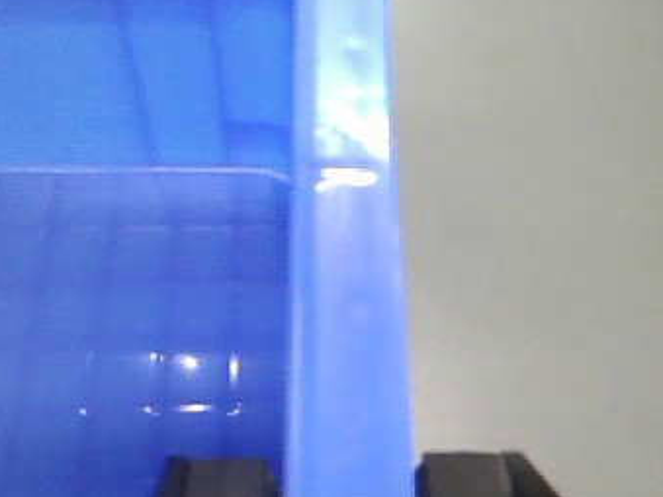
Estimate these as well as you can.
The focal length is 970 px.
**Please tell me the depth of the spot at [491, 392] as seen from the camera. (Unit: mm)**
about 1049 mm

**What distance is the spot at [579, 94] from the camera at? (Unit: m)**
about 1.164 m

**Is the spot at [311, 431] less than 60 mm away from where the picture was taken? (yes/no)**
no

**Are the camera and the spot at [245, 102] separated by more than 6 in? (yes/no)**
yes

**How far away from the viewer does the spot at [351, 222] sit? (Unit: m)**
about 0.153 m

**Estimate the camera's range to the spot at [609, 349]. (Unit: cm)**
about 105.0 cm

